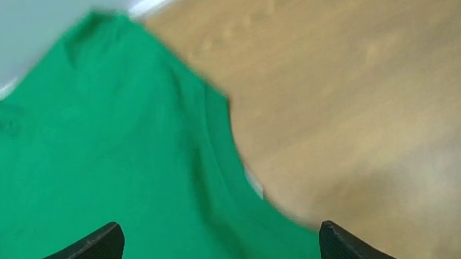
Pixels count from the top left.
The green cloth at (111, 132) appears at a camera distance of 37 centimeters.
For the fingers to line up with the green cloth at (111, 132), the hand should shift 11 centimeters to the left.
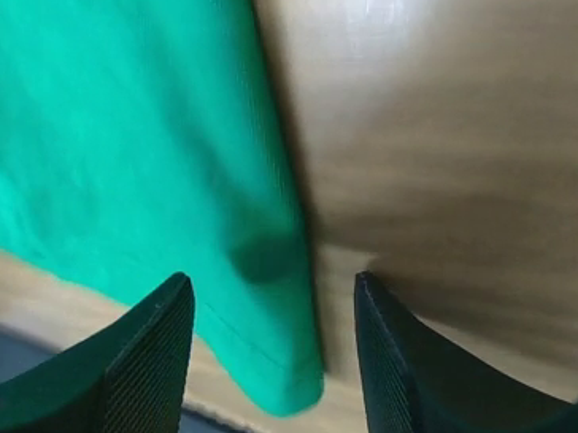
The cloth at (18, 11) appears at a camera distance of 16 centimeters.
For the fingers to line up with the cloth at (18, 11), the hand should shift 6 centimeters to the left.
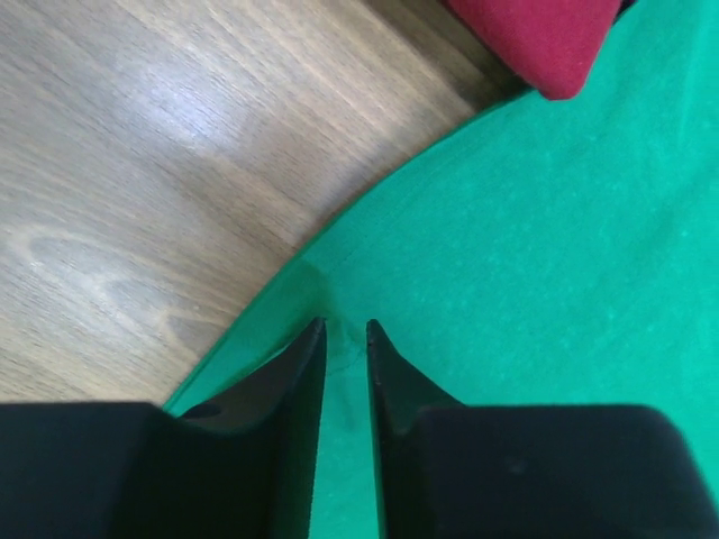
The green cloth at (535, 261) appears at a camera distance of 19 centimeters.
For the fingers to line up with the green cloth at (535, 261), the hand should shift 8 centimeters to the right.
